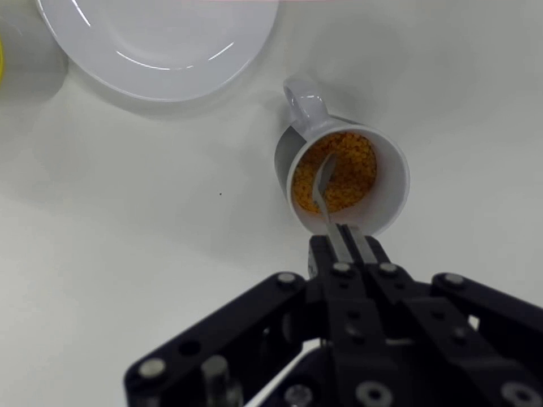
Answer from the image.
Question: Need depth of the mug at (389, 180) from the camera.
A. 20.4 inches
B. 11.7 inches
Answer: B

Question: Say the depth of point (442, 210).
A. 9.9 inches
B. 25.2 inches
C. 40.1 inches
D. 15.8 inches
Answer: D

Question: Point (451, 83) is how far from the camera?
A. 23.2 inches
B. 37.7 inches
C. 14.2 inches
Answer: C

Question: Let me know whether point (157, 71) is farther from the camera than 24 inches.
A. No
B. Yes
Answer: A

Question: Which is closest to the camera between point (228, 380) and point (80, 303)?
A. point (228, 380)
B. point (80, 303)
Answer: A

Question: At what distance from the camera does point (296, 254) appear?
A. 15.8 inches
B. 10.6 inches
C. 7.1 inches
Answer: A

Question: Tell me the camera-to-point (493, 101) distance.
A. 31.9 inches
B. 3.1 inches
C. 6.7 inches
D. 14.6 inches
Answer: D

